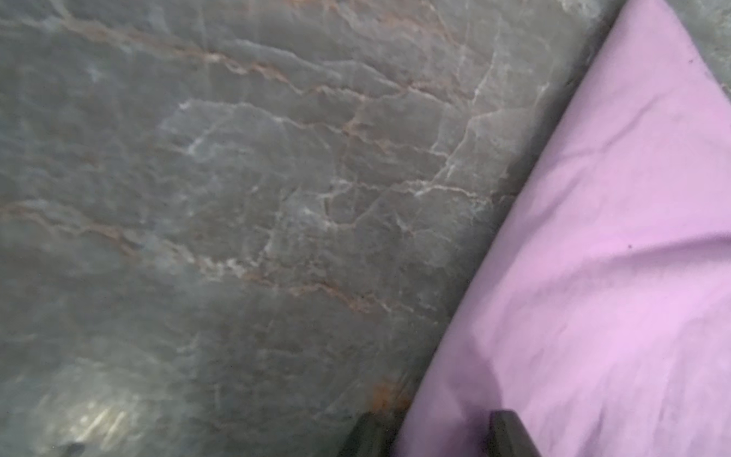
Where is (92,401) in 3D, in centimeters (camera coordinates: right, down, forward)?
(-5.4, 3.3, 8.5)

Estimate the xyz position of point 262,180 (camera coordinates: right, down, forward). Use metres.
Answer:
(-0.023, -0.010, 0.091)

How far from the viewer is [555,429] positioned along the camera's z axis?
94mm

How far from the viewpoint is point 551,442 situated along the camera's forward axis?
9.3cm

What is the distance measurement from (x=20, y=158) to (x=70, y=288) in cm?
2.5

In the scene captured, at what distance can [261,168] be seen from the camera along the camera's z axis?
9.1cm

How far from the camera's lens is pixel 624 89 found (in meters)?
0.104

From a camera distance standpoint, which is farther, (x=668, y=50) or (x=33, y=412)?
(x=668, y=50)

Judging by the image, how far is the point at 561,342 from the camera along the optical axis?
9.5 centimetres

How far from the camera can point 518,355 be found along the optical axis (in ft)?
0.305

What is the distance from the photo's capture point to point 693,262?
10.1 centimetres

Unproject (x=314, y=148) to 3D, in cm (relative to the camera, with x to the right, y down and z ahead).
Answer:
(-1.2, -1.8, 9.4)

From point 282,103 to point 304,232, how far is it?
0.096 ft

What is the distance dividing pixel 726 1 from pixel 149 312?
21.7cm

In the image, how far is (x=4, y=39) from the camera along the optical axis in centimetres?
8.2

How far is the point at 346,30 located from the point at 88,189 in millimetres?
65

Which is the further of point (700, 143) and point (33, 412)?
point (700, 143)

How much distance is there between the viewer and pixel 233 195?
0.090m

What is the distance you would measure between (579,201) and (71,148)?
121 millimetres

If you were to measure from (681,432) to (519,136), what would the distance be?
10.0 centimetres
